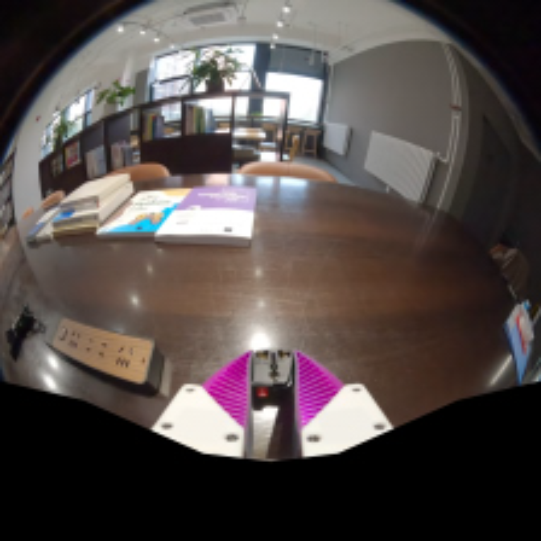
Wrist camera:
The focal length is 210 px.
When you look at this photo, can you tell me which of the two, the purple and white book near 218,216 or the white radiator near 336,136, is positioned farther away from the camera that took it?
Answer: The white radiator
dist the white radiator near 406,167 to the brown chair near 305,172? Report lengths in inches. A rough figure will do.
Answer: 85 inches
